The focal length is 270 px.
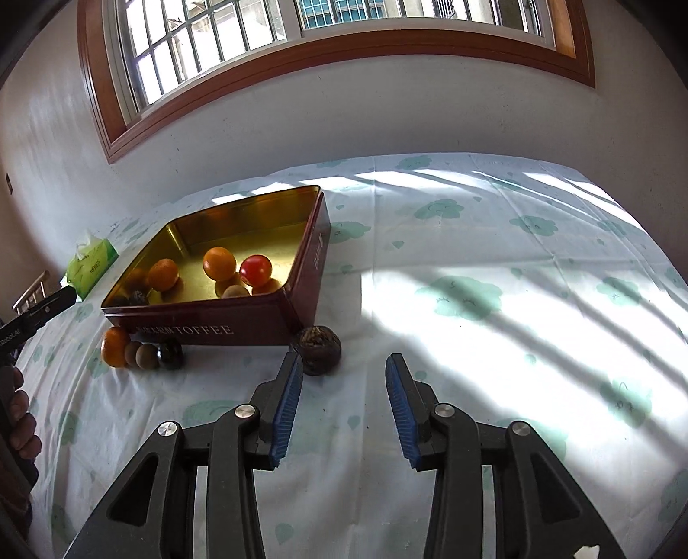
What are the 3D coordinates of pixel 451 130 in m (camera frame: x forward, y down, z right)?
(0.511, -0.348, 0.247)

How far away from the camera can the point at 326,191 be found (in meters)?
0.388

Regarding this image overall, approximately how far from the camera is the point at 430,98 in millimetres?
470

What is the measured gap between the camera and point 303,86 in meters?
0.491

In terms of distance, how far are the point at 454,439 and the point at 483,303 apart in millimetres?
145

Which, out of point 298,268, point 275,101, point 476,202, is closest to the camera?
point 298,268

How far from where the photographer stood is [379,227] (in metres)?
0.286

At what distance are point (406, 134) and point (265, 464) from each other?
2.097ft

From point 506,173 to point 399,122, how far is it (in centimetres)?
28.0

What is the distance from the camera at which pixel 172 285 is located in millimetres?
271

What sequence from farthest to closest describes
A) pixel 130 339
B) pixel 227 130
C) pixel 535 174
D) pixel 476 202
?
1. pixel 227 130
2. pixel 535 174
3. pixel 476 202
4. pixel 130 339

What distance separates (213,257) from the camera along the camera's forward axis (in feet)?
0.807

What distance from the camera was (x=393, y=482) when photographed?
0.346ft

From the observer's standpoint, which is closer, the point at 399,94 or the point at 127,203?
the point at 399,94

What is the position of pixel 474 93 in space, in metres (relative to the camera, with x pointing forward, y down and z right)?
(0.437, -0.421, 0.292)

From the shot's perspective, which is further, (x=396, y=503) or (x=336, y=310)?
(x=336, y=310)

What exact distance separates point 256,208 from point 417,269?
0.207 metres

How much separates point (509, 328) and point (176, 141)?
2.865 feet

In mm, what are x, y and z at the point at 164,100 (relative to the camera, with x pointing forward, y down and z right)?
(559, -582, -568)

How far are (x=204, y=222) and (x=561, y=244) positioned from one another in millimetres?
439

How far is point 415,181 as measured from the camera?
1.202 ft

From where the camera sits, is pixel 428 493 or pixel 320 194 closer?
pixel 428 493

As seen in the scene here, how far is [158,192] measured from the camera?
715mm
